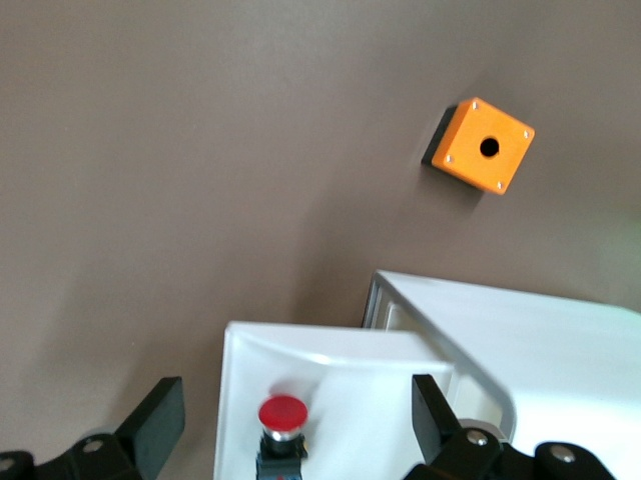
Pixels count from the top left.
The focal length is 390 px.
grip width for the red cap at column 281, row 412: 1.5 inches
